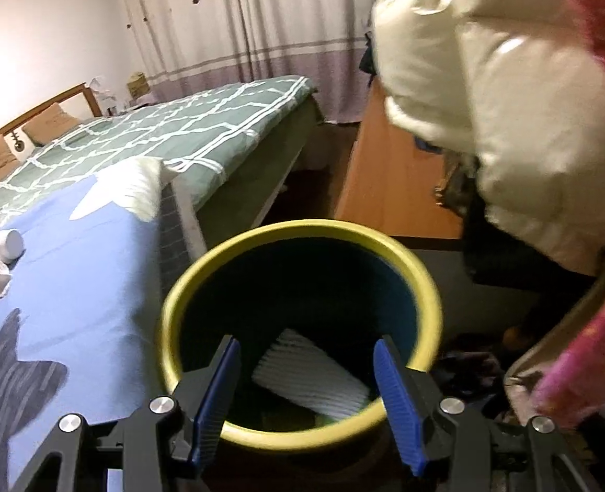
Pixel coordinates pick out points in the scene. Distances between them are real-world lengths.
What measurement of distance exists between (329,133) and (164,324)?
2.675m

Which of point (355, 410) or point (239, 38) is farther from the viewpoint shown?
point (239, 38)

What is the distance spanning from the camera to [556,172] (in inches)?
4.14

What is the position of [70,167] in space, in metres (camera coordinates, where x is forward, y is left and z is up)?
(1.400, 1.280, 0.456)

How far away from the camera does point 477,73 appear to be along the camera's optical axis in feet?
0.424

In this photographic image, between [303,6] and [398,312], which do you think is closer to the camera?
[398,312]

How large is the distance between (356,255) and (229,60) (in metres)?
2.953

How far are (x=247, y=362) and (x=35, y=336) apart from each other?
0.250 meters

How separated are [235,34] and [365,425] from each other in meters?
3.109

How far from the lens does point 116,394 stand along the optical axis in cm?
15.4

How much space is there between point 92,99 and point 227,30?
56.92 inches

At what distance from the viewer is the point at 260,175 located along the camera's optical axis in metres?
1.246

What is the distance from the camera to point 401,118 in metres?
0.245

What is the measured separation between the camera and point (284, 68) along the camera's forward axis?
2.528 metres

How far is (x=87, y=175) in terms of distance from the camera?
116.5 centimetres

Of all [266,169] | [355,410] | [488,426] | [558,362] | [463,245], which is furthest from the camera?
[266,169]

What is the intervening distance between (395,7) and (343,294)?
28.8cm

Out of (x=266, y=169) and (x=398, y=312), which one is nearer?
(x=398, y=312)

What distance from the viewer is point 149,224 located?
32.0 centimetres

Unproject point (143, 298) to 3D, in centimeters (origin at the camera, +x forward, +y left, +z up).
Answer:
(23.3, 12.8, -4.1)

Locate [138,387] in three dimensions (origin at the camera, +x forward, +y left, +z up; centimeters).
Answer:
(16.9, 10.4, -8.7)

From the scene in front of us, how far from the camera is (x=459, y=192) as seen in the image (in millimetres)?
488

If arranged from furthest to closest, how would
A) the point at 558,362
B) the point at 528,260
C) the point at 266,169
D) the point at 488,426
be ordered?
the point at 266,169 → the point at 528,260 → the point at 558,362 → the point at 488,426
